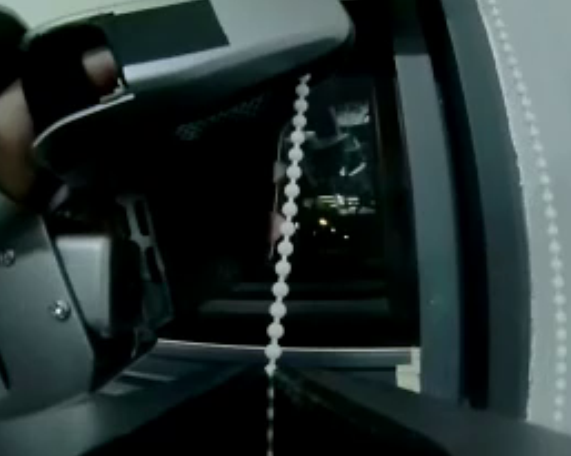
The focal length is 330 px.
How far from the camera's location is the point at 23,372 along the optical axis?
0.097 meters

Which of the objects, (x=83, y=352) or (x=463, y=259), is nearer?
(x=83, y=352)

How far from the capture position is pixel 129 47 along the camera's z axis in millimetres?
93

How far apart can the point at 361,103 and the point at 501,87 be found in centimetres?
10.6

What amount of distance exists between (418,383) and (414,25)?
0.277 meters

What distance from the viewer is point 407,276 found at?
0.782 ft

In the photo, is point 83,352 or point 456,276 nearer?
point 83,352

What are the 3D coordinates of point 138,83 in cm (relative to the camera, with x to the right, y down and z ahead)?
(-4.6, -4.5, 9.4)

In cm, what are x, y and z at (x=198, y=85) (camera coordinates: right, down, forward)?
(-2.8, -4.6, 10.0)

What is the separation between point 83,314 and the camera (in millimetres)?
98

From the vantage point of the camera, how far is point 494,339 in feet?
0.635

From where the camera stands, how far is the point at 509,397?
0.186 metres

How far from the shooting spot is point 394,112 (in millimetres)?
245

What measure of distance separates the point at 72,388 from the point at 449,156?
0.838 ft

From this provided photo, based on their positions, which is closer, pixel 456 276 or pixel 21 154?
pixel 21 154

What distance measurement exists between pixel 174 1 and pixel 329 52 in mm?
58

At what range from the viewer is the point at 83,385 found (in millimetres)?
98

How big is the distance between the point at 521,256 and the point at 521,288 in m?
0.020

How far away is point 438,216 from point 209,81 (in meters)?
0.187

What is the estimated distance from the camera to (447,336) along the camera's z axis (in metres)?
0.216

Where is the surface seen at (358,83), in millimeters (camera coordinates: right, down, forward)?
(61, -117, 257)
